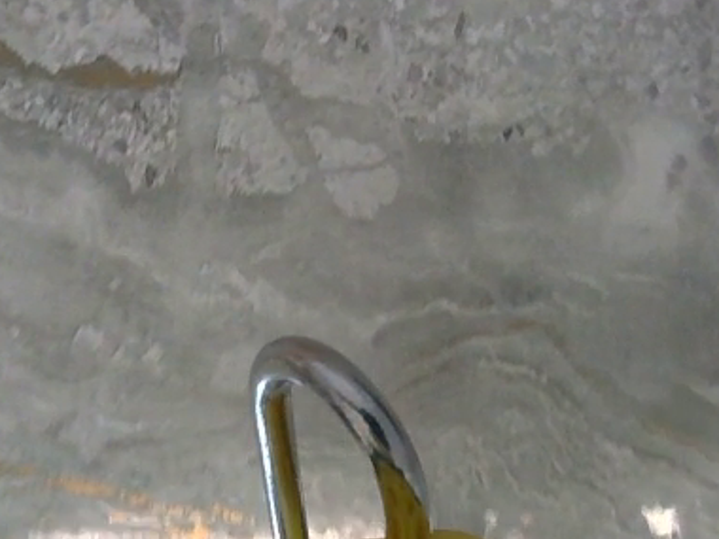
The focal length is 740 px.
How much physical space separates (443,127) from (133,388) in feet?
0.227

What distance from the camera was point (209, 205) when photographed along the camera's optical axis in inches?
4.87

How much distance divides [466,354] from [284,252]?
34 mm

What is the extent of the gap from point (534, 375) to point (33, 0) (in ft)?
0.333

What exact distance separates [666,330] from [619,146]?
0.099ft

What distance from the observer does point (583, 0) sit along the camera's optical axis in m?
0.111

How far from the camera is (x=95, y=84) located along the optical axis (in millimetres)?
124

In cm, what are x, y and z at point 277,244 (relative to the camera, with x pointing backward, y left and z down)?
(-12.3, 1.3, -0.4)

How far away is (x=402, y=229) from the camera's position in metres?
0.119

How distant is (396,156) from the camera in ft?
0.387

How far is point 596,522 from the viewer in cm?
12.1

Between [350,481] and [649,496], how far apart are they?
5.0cm

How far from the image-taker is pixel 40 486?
0.135 m

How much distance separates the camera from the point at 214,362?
12.7cm

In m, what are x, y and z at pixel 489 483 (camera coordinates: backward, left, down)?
(-0.123, -0.022, 0.036)

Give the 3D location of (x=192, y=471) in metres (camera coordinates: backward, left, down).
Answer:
(-0.131, 0.029, 0.036)

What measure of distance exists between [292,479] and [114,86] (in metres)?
0.072

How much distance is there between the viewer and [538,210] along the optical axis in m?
0.116
